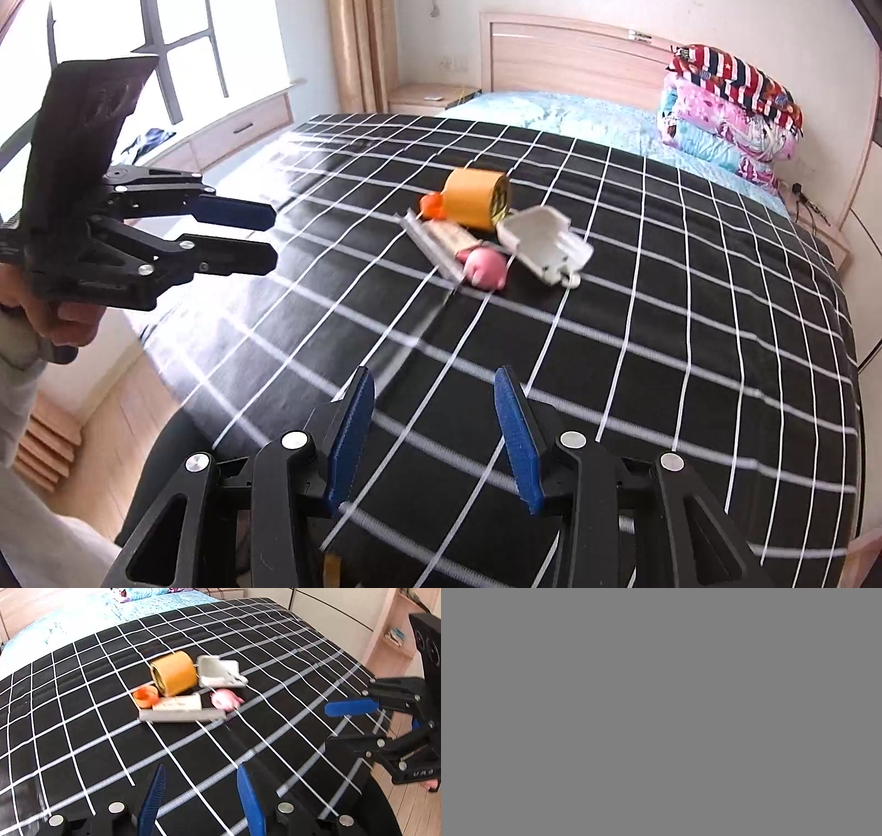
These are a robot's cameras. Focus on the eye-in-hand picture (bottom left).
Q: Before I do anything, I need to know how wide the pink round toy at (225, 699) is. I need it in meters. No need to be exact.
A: 0.03
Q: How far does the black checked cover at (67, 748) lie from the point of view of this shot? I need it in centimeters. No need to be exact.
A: 20
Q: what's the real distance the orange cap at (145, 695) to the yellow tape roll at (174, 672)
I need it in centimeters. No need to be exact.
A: 5
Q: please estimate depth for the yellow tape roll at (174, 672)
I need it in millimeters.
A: 229
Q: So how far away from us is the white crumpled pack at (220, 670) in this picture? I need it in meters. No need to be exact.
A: 0.29
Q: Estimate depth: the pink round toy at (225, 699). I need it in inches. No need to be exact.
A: 9
